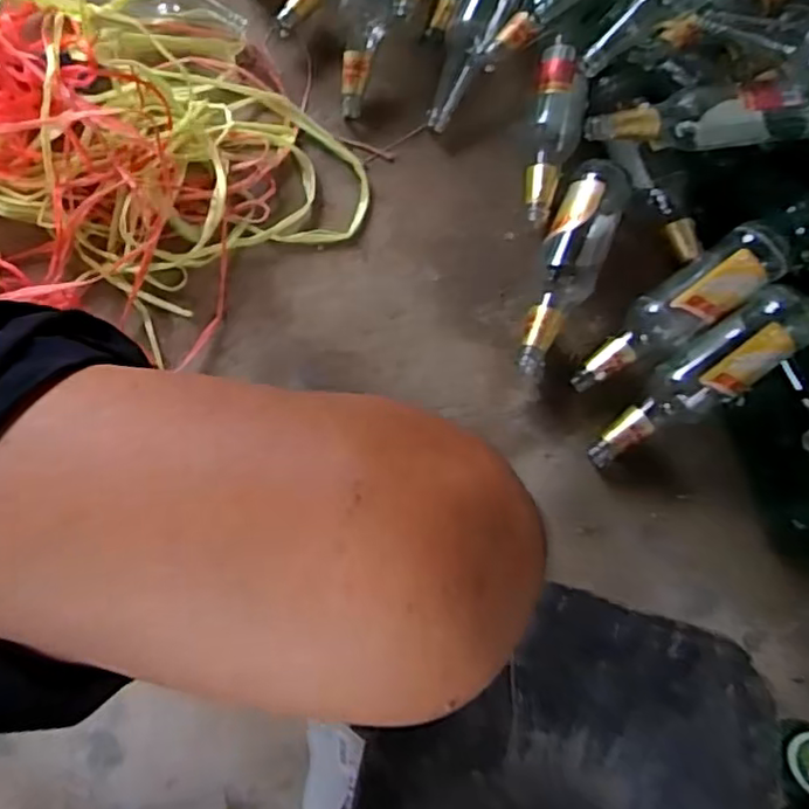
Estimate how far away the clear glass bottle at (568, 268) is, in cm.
81.6
